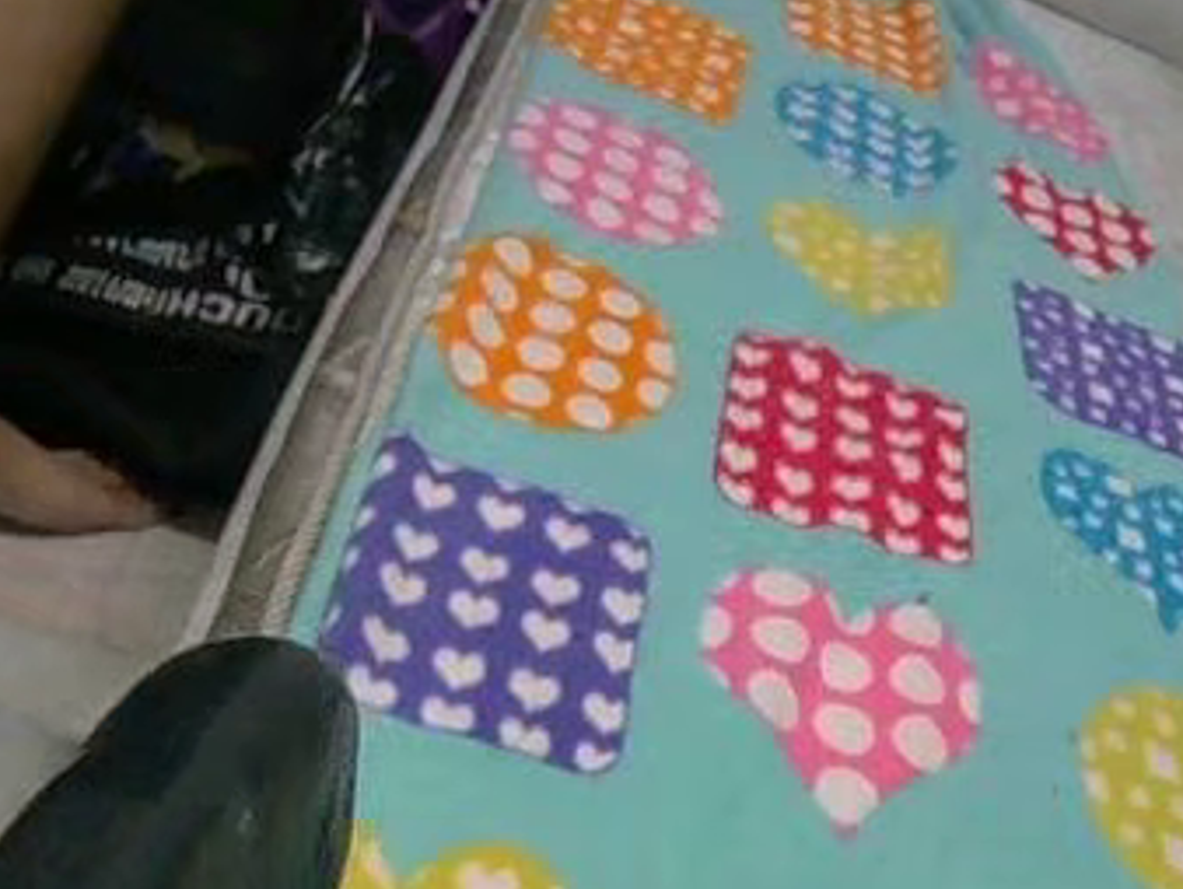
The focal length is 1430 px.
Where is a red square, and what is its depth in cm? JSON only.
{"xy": [831, 442], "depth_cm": 68.2}
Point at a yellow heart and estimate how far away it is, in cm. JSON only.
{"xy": [862, 267], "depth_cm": 80.7}
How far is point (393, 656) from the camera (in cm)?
49.5
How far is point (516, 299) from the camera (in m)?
0.659
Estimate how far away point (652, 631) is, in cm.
55.5
